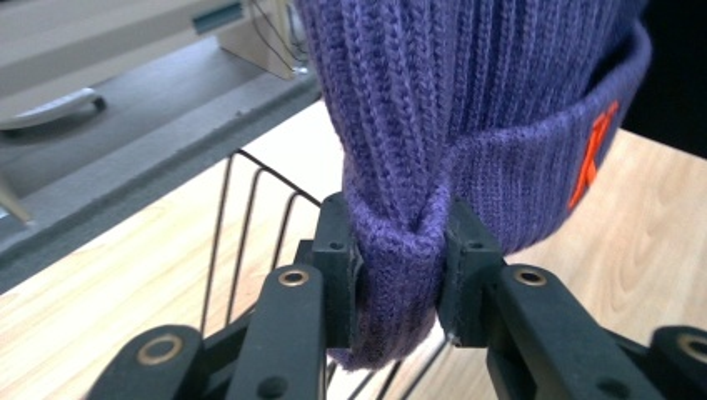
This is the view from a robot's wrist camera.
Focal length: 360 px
Estimate the camera's range to the spot at pixel (372, 309). No need to be exact. Say it as you would aloud.
Answer: Three inches
Estimate how far from the lens the spot at pixel (239, 309) is. No need to be exact. Say it as you would aloud.
Answer: Fourteen inches
What's the distance to the spot at pixel (152, 274) from the camera position? No need to be exact. Say it as you would aloud.
Answer: Fifteen inches
Checking: how far is the spot at pixel (491, 152) from my camera right now? No need to be exact. Say it as you would aloud.
Answer: Four inches
Tell me the distance from the viewpoint to the spot at pixel (62, 217). No need to be exact. Say it as you would aloud.
Answer: Forty-seven inches
The spot at pixel (254, 154): less than 8 inches from camera? (Y/N)
Answer: N
How much distance separates the camera from the spot at pixel (434, 302)? No need to be exact. Say it as you would aloud.
Answer: Three inches
How far apart, point to point, are the spot at pixel (372, 309) and the spot at pixel (491, 152)? No need to be exact. Say it as you would aloud.
Answer: Two inches
